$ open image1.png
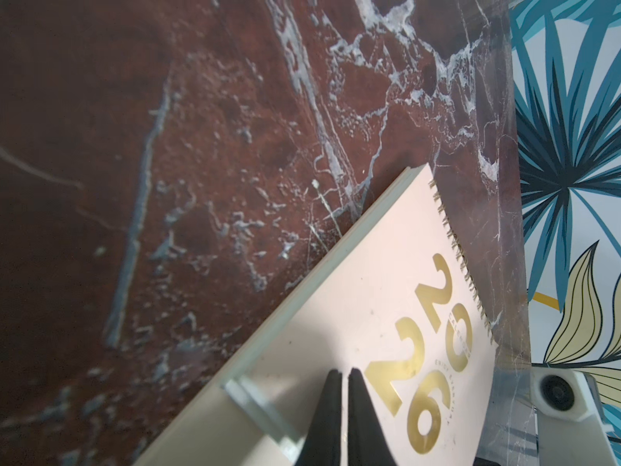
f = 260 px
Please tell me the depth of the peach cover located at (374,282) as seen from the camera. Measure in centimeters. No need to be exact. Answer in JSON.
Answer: {"value_cm": 12}
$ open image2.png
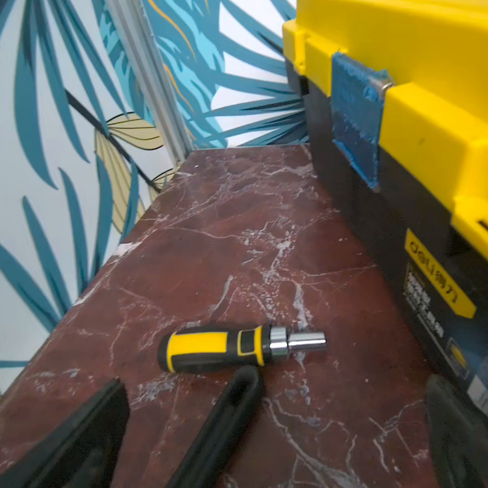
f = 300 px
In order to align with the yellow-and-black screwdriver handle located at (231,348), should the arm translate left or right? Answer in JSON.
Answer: {"value": "left"}
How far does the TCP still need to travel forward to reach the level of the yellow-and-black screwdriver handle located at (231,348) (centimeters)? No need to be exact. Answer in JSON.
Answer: {"value_cm": 8}
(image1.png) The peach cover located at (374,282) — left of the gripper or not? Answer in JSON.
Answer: {"value": false}
